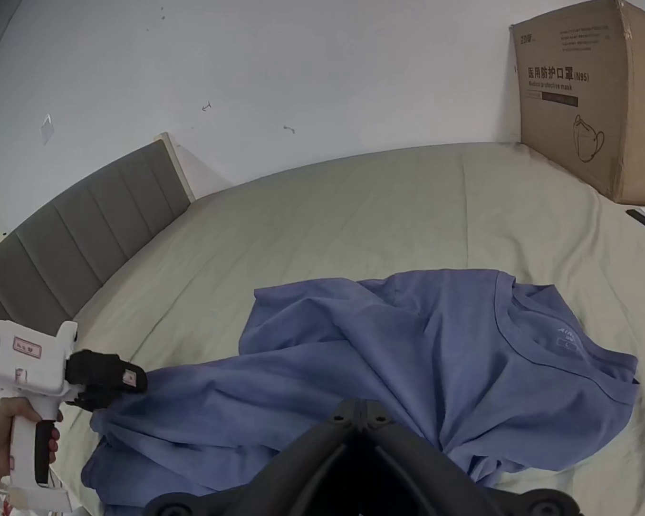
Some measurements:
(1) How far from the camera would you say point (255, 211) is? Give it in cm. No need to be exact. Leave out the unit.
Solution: 73
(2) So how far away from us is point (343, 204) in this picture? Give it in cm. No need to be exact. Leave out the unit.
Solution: 60
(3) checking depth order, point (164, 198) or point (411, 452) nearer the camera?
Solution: point (411, 452)
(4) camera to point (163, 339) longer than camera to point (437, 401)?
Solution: Yes.
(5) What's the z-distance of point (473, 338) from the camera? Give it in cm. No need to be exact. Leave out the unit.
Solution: 19
